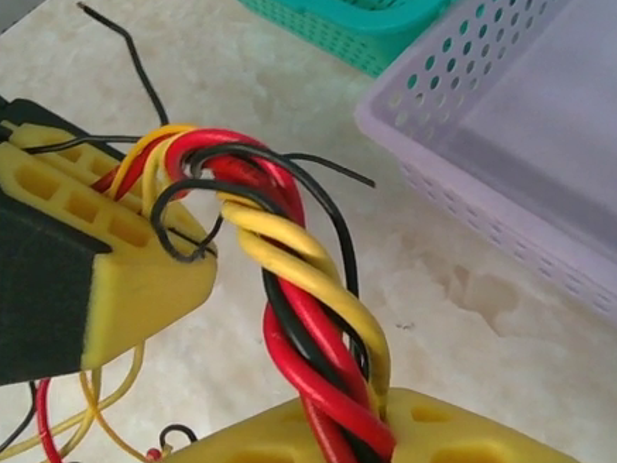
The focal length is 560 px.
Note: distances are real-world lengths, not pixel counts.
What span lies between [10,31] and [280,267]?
589 millimetres

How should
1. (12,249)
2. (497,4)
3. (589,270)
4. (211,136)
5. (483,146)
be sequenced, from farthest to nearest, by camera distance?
(483,146)
(497,4)
(589,270)
(12,249)
(211,136)

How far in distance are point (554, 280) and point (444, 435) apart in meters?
0.212

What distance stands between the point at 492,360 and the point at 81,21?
18.51 inches

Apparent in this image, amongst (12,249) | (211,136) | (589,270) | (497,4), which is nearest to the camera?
(211,136)

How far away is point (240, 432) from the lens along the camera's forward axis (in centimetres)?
7.8

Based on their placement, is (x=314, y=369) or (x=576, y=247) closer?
(x=314, y=369)

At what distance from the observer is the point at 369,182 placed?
34.4 centimetres

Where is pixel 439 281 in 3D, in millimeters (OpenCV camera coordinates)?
(73, 28, 304)

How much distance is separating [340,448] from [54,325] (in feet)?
0.306

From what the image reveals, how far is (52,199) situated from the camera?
136 mm

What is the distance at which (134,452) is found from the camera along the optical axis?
1.019ft

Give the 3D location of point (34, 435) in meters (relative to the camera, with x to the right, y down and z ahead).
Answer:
(-0.156, 0.117, 0.338)

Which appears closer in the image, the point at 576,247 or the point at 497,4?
the point at 576,247

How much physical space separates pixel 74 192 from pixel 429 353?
20.4cm

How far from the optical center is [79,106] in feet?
1.537

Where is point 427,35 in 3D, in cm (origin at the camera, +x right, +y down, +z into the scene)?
(6.0, -10.0, 27.5)

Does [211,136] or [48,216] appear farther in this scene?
[48,216]

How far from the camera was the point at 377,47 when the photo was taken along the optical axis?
30.2 centimetres

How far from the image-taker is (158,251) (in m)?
0.147

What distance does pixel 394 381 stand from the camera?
0.948 feet

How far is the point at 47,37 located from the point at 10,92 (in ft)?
0.214

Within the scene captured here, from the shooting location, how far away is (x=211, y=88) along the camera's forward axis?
0.431 meters
